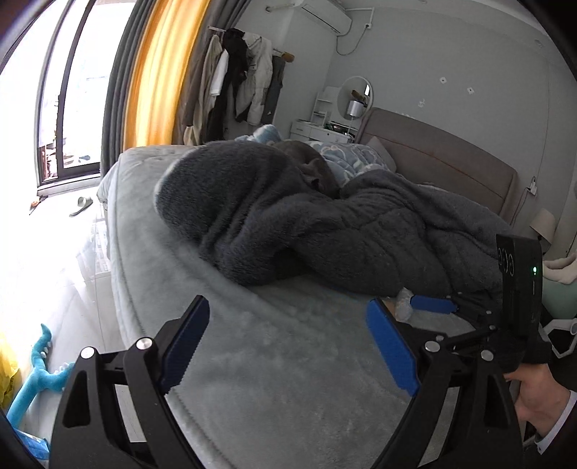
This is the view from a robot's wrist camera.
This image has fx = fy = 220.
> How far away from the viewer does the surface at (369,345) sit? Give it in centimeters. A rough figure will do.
25 centimeters.
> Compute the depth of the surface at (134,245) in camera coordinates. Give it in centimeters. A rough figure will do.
31 centimeters.
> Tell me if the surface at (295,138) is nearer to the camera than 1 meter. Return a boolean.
False
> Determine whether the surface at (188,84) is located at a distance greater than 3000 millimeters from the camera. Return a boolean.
False
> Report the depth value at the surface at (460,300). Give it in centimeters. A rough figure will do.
19 centimeters.
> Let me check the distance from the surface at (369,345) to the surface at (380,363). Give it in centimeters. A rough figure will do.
3 centimeters.
